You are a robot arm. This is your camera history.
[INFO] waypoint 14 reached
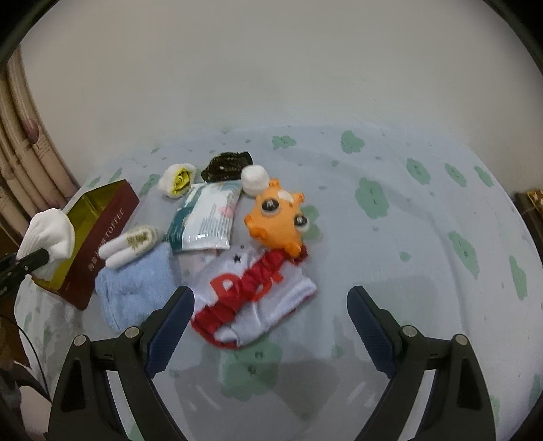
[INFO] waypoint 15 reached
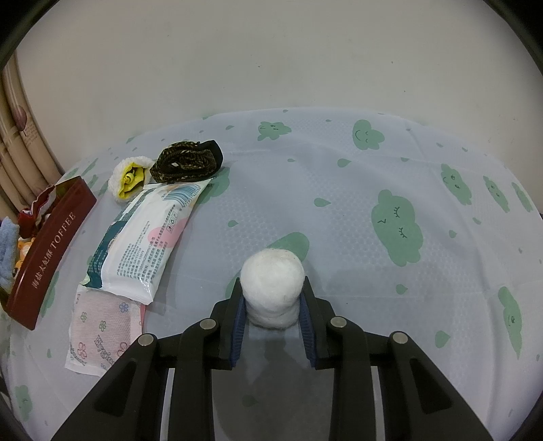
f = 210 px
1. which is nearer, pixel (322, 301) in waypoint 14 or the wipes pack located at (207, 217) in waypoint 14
Pixel (322, 301) in waypoint 14.
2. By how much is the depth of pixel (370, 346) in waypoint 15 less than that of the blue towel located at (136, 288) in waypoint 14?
9.7 centimeters.
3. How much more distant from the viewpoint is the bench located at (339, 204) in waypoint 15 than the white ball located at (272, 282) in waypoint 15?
7.1 centimeters.
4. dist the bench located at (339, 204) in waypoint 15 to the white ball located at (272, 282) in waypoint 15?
10.1 centimeters.
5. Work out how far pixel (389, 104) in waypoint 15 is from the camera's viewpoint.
24.6 centimeters.
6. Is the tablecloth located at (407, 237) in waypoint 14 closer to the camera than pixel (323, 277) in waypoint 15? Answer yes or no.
No.
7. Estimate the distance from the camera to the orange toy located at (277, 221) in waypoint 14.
17.3 centimeters.
